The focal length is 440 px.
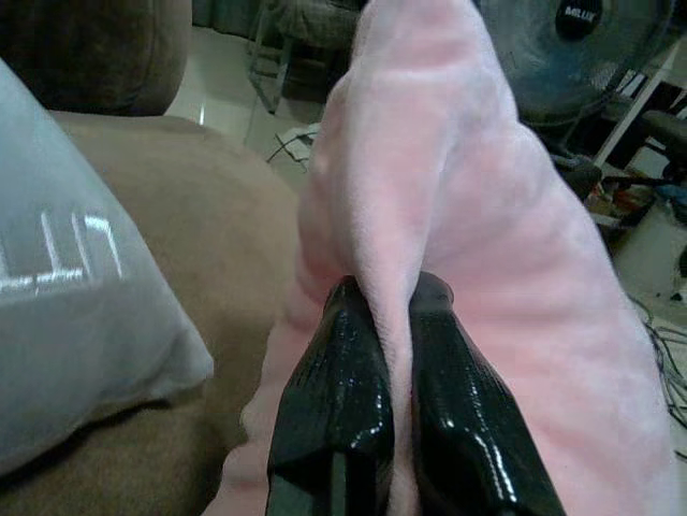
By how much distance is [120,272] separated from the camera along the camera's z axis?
0.558 feet

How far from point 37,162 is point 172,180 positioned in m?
0.186

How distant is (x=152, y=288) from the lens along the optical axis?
18.6cm

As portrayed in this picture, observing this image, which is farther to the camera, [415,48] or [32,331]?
[32,331]

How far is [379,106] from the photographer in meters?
0.096

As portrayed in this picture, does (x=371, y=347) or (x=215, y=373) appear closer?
(x=371, y=347)

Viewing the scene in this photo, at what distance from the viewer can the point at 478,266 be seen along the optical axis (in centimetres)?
12.0

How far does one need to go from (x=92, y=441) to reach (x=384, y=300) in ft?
0.541

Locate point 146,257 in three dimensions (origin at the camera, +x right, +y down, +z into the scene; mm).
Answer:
(-85, 0, 188)

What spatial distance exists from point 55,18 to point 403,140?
47.1 cm

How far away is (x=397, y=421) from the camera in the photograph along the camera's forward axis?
6.3 centimetres

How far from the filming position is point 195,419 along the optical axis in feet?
0.678

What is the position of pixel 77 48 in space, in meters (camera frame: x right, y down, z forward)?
(-0.264, -0.205, 0.431)

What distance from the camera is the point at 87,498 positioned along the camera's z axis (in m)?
0.164

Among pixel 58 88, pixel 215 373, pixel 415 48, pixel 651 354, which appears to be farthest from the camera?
pixel 58 88

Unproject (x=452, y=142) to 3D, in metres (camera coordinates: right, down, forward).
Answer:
(0.024, -0.026, 0.099)

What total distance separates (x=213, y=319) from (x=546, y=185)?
0.630 feet

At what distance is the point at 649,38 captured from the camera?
97.9cm

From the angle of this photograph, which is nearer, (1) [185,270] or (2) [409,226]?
(2) [409,226]

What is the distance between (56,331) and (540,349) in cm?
15.3

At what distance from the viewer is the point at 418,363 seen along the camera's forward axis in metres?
0.064

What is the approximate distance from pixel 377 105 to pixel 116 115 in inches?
19.07

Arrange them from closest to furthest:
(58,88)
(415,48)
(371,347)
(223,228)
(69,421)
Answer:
(371,347) < (415,48) < (69,421) < (223,228) < (58,88)
